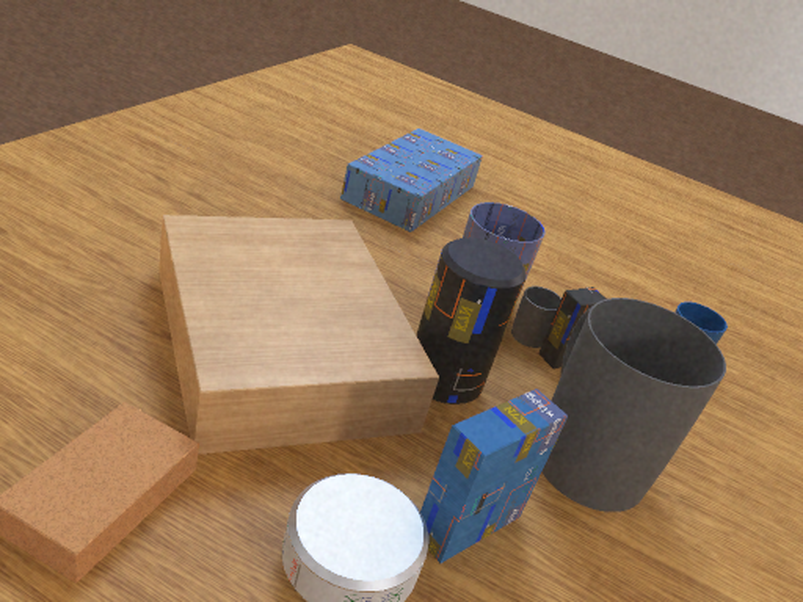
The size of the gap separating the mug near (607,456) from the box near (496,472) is 4.2 centimeters.
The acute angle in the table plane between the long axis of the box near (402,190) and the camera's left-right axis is 62 deg.
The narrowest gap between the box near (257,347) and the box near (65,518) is 0.9 centimeters.
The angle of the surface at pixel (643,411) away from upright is 1 deg.
